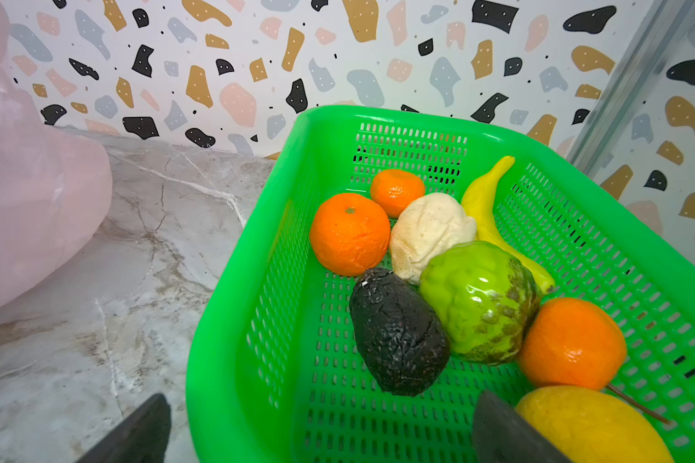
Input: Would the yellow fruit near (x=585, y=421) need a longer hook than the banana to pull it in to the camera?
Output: no
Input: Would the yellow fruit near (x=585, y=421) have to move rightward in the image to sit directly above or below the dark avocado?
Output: no
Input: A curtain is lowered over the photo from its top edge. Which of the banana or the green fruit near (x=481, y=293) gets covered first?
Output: the banana
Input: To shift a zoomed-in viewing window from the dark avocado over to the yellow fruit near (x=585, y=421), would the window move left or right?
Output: right
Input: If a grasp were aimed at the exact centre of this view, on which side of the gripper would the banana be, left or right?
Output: right
